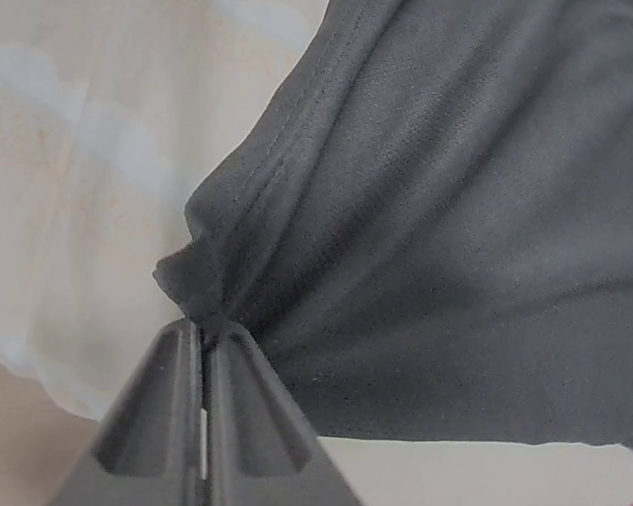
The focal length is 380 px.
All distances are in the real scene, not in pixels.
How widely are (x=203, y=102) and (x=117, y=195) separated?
0.04 metres

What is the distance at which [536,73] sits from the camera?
0.16 m

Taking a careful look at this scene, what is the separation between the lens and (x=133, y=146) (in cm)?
10.0

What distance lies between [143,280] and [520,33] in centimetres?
18.4

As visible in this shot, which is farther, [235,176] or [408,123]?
[408,123]

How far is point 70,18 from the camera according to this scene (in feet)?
0.31

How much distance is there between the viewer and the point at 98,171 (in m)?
0.10

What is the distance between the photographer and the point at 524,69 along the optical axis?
0.15 m

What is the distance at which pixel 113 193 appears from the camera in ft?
0.32

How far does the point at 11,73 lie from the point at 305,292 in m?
0.12

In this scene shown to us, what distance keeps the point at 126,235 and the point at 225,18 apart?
0.09m

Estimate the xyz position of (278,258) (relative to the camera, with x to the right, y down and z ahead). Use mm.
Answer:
(-11, 2, 119)

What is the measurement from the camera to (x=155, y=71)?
0.337 feet

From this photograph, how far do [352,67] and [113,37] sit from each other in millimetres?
83

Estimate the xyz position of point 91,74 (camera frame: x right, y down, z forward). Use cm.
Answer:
(-7.0, -5.4, 9.6)

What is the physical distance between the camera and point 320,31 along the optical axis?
12.8cm

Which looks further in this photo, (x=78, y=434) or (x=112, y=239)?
(x=78, y=434)

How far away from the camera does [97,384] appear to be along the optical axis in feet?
0.34

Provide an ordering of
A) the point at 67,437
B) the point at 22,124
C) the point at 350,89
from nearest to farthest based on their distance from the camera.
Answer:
1. the point at 22,124
2. the point at 350,89
3. the point at 67,437

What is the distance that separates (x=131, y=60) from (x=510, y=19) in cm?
16.6

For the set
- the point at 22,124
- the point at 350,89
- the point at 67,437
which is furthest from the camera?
the point at 67,437

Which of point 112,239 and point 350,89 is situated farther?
point 350,89

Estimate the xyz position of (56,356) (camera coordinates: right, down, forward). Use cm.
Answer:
(-7.2, 3.5, 9.7)
